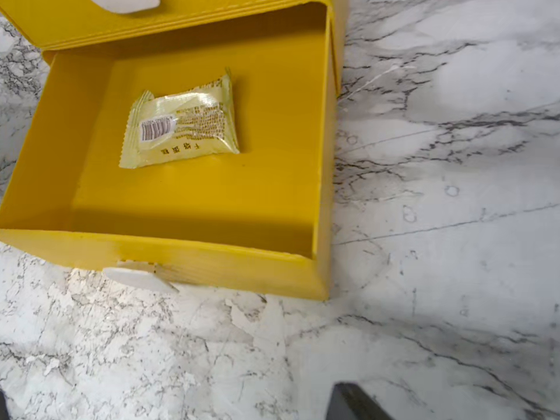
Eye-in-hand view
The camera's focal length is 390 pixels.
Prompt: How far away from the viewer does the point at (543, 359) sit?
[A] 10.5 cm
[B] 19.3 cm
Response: [B]

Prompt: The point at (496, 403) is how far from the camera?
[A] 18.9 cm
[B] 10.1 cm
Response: [A]

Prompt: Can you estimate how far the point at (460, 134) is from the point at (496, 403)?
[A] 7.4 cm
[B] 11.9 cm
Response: [B]

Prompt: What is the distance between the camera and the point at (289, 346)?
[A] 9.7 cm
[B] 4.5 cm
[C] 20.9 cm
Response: [C]

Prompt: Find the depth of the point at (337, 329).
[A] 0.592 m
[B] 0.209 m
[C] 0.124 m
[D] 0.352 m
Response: [B]

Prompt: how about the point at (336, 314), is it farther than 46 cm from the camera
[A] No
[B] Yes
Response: [A]

